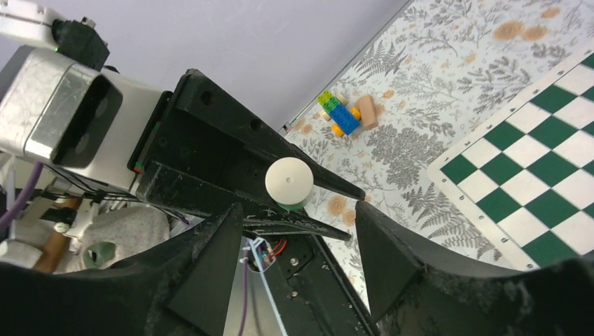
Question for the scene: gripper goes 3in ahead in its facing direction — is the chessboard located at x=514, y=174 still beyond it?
yes
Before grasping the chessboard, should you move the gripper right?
yes
